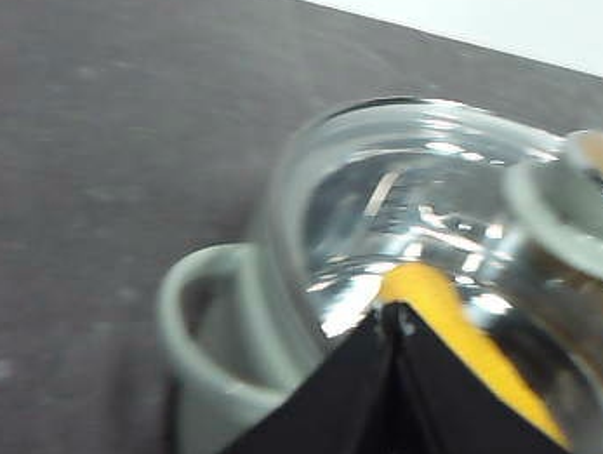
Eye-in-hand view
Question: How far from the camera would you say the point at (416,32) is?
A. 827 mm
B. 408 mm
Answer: A.

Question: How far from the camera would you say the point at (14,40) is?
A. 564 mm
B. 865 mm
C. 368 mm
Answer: A.

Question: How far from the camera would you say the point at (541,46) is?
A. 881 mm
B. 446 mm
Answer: A.

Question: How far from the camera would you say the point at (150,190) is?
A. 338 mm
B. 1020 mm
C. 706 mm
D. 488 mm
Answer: D.

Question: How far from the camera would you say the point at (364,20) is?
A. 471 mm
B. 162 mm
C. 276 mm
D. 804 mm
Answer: D.

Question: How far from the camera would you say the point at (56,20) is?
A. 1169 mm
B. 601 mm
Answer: B.

